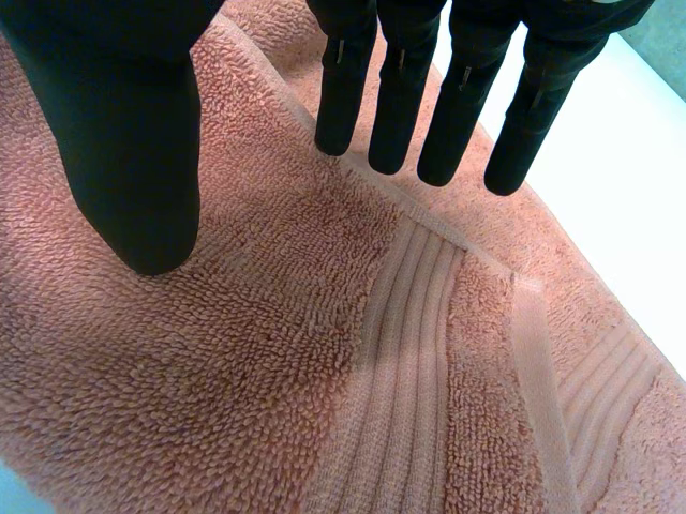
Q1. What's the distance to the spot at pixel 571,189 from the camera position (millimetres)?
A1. about 276mm

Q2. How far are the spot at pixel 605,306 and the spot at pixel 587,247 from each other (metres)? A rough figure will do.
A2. about 0.04m

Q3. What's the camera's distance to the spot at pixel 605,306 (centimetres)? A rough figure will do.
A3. about 22cm

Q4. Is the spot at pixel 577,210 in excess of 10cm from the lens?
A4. yes

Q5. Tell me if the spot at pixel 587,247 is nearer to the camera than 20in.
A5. yes

